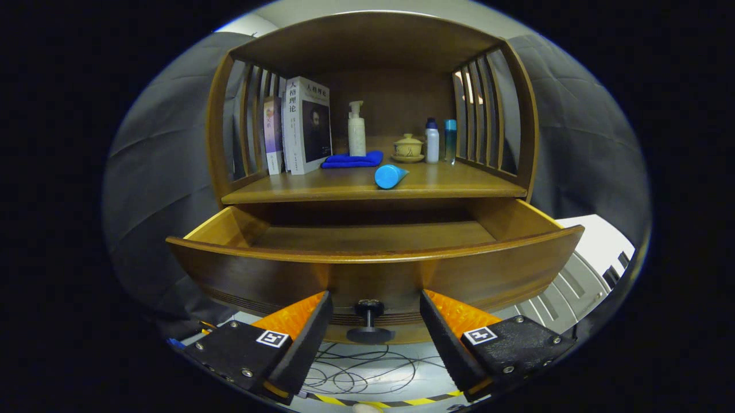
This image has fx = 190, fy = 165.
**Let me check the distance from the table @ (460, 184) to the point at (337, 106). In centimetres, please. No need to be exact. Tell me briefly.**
Around 47 cm.

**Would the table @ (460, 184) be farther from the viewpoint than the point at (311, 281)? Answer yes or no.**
yes

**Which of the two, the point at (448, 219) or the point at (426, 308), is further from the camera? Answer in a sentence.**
That would be the point at (448, 219).

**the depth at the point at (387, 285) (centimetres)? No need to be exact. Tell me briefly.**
13 cm.

